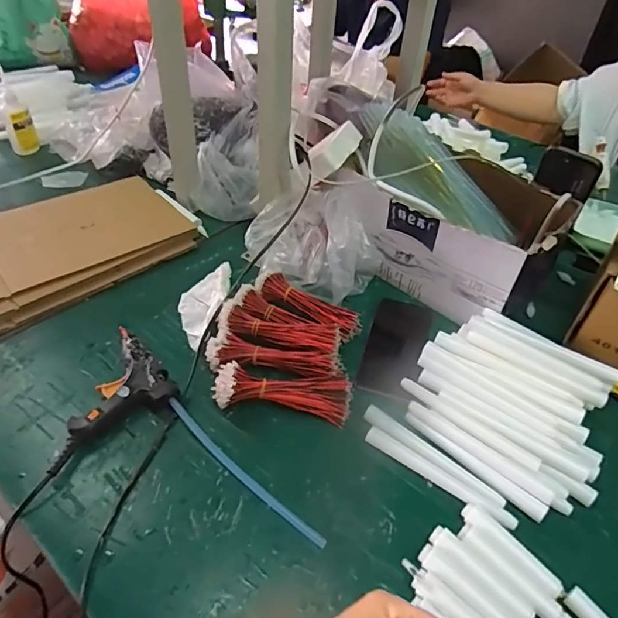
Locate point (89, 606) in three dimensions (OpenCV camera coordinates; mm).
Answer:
(-168, 227, 358)

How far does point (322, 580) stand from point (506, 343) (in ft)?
1.04

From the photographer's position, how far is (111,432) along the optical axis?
469 mm

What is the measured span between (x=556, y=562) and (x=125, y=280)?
1.912 feet

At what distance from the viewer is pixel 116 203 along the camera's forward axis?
70.5 centimetres

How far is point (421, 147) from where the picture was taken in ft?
2.24

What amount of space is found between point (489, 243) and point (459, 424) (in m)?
0.20

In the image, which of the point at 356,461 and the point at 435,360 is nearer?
the point at 356,461

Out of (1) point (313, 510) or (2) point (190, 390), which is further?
(2) point (190, 390)

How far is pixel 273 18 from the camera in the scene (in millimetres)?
485

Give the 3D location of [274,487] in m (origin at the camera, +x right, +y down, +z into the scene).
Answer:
(-0.033, 0.168, 0.440)

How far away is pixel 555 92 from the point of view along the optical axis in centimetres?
121.6

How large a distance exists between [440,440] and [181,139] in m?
0.56

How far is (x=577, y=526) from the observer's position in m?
0.43

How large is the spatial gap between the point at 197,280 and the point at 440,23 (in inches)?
51.55

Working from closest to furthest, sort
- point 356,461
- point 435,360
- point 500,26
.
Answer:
point 356,461, point 435,360, point 500,26

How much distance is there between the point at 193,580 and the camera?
0.38 metres

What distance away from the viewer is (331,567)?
15.32 inches

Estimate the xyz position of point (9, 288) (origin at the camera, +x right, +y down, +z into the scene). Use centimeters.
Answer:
(-37.7, -2.5, 58.5)

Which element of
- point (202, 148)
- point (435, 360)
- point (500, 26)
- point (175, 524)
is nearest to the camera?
point (175, 524)

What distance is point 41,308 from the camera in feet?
1.92

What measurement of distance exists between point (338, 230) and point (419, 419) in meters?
0.24
